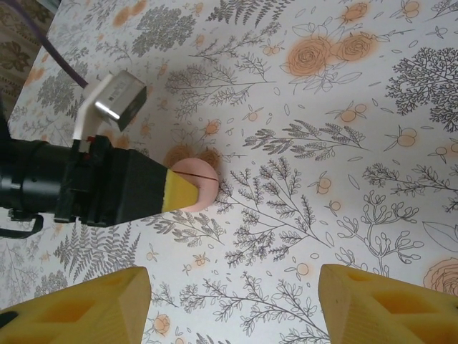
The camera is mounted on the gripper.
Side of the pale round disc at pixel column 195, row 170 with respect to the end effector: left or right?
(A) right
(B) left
B
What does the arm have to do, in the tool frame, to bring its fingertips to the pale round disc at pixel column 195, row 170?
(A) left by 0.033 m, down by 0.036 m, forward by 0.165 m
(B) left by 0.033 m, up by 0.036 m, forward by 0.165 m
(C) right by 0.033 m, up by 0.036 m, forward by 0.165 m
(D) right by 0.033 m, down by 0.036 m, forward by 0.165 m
A
